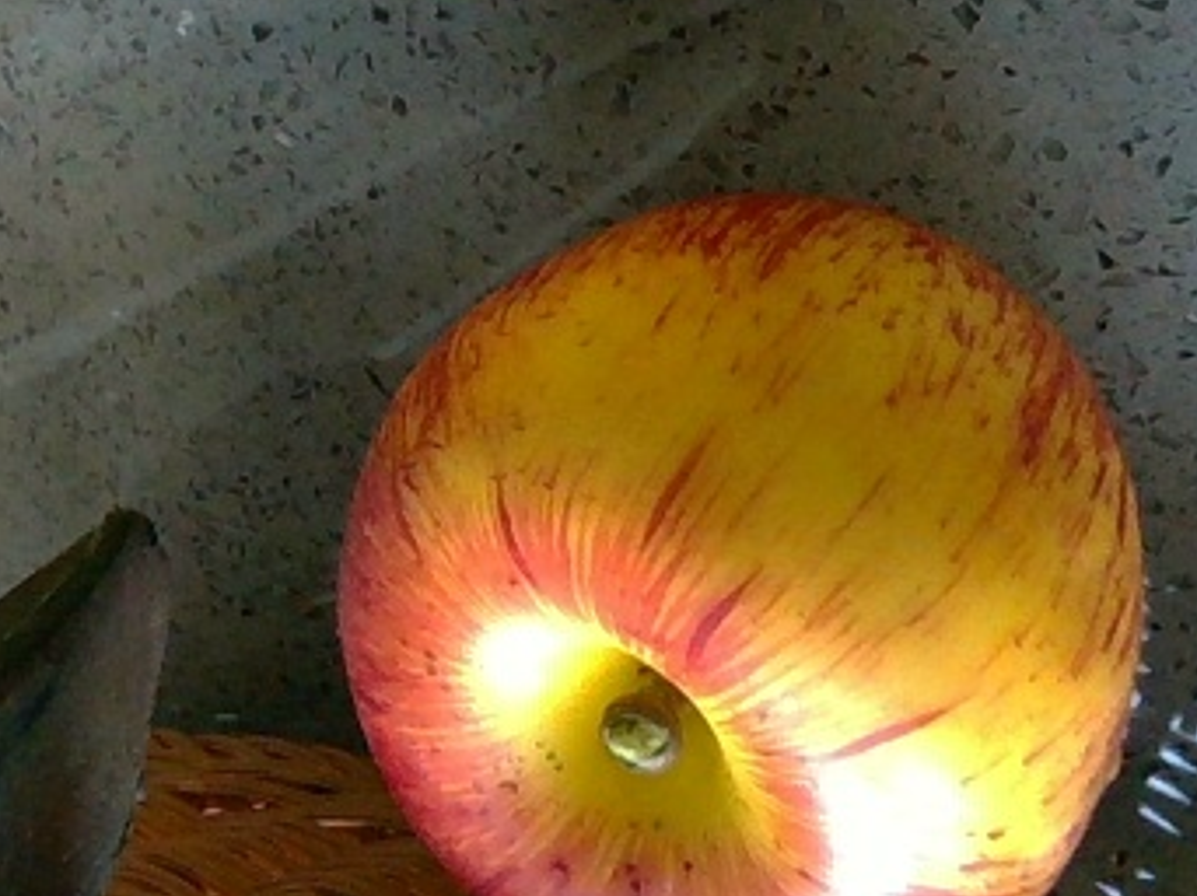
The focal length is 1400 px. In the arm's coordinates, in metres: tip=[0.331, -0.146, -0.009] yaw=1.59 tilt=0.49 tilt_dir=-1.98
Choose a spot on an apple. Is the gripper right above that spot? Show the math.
Apple: pixel (740, 572)
Spot straight below the gripper: (714, 560)
Offset right in the image: about 0.002 m
Offset up in the image: about -0.001 m
Image right, in the arm's axes = (cos(yaw), sin(yaw)) = (cos(1.59), sin(1.59)) = (-0.019, 1.000)
Image up, in the arm's axes = (-sin(yaw), cos(yaw)) = (-1.000, -0.019)
Move = offset right * image right + offset up * image up = 0.002 * (-0.019, 1.000) + (-0.001) * (-1.000, -0.019) = (0.001, 0.002) m
New position = tip + move = (0.331, -0.146) + (0.001, 0.002) = (0.332, -0.144) m
Length of the move = sqrt(0.001^2 + 0.002^2) = 0.002 m
Lined up (within 0.02 m)? 0.002 < 0.02, so yes
